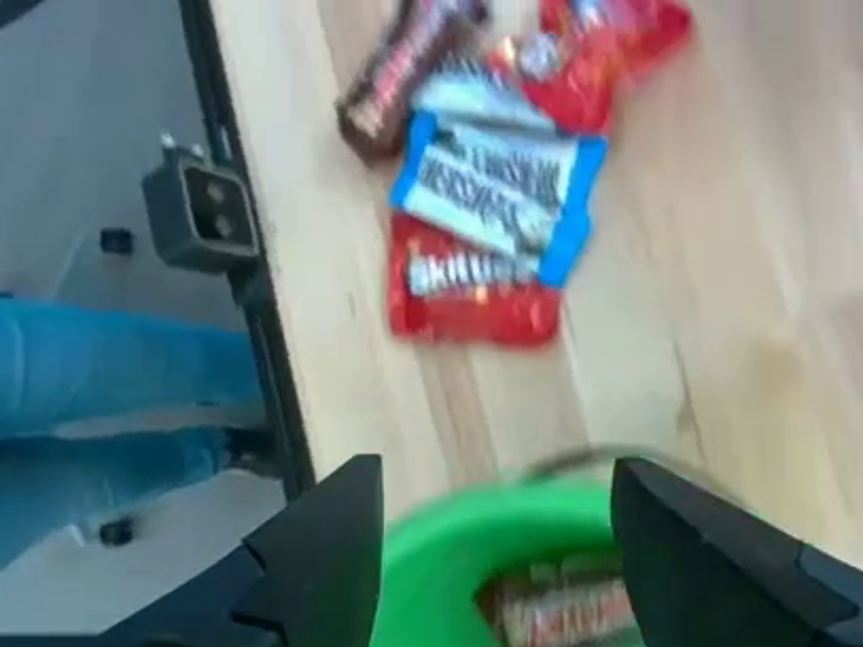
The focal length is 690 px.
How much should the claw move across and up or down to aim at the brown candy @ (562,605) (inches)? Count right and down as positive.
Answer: +1, +5
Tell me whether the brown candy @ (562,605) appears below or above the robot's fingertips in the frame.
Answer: below
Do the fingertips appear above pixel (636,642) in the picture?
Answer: yes
